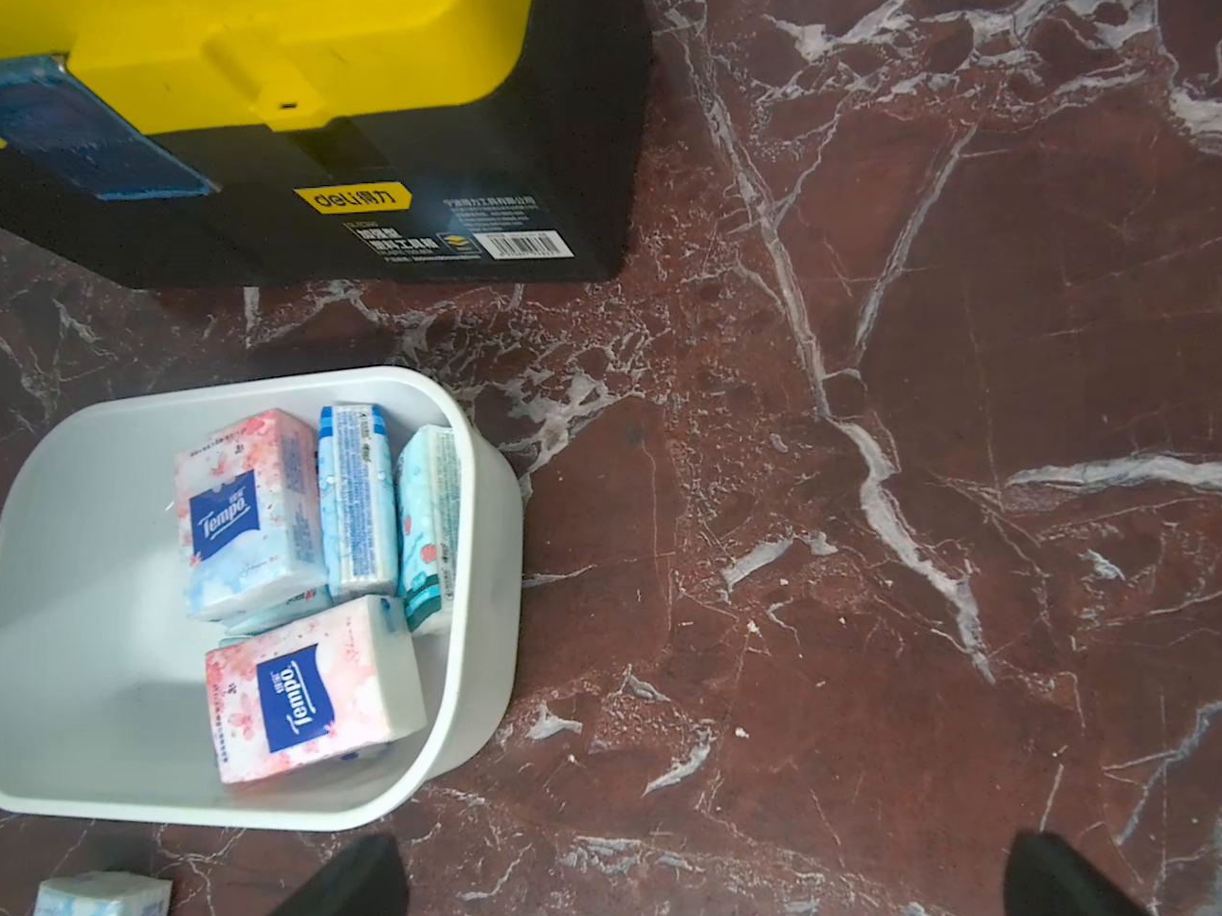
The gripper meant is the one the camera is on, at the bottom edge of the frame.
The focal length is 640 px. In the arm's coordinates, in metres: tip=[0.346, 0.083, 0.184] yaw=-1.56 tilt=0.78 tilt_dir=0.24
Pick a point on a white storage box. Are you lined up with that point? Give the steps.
White storage box: at (82, 686)
Going straight down, the gripper lands at: (797, 765)
Error right in the image ≈ -0.347 m
Error up in the image ≈ 0.025 m
Image right, in the arm's axes = (cos(yaw), sin(yaw)) = (cos(-1.56), sin(-1.56)) = (0.011, -1.000)
Image up, in the arm's axes = (-sin(yaw), cos(yaw)) = (1.000, 0.011)
Move = error right × image right + error up × image up = -0.347 × (0.011, -1.000) + 0.025 × (1.000, 0.011) = (0.021, 0.347) m
New position = tip + move = (0.346, 0.083) + (0.021, 0.347) = (0.367, 0.430) m
Distance to move = √(0.021² + 0.347²) = 0.348 m
Lined up (within 0.02 m)? 0.348 ≥ 0.02, so no
